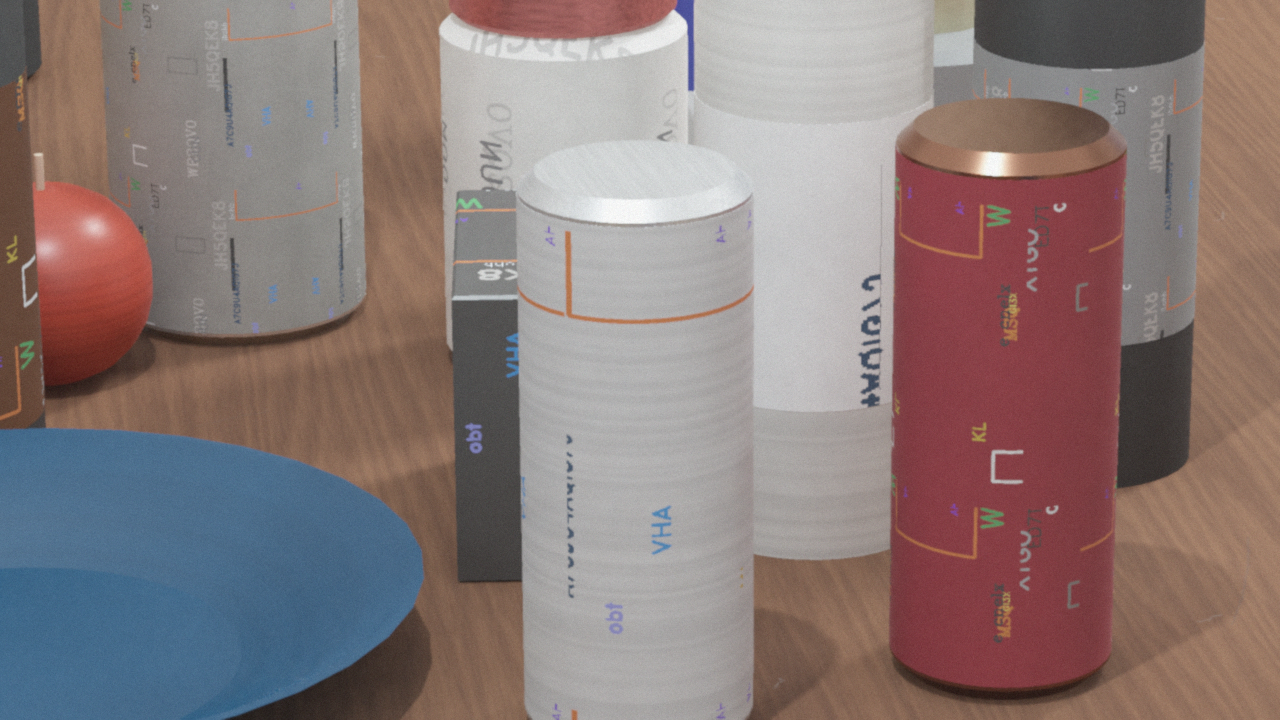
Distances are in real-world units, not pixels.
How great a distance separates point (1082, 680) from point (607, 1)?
26.2cm

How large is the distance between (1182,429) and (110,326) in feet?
0.974

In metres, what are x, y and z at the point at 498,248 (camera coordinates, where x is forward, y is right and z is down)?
(1.122, -0.036, -0.028)

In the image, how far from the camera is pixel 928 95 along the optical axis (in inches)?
43.48

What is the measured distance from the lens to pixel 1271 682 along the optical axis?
3.447 feet

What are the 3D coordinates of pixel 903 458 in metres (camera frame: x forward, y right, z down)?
(1.034, 0.061, 0.023)

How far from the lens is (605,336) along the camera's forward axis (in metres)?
0.974

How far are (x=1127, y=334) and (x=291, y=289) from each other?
258 mm

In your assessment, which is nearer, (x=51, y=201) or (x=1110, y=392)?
(x=1110, y=392)

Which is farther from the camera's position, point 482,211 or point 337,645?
point 482,211

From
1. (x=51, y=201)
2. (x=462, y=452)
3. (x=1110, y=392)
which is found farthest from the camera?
(x=51, y=201)

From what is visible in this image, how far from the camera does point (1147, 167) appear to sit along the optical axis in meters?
1.142

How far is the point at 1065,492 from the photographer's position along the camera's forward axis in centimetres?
102.3

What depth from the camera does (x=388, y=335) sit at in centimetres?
128.9

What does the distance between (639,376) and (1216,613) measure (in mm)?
191

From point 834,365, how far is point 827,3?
0.304ft

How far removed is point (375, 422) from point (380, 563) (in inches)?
6.14

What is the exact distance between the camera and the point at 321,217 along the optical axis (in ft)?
4.187

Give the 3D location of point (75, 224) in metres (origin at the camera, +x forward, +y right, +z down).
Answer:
(1.227, -0.156, -0.037)

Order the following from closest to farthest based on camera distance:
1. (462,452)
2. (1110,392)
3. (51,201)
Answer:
(1110,392), (462,452), (51,201)

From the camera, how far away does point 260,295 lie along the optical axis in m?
1.274

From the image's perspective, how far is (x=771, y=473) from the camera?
111.9 cm
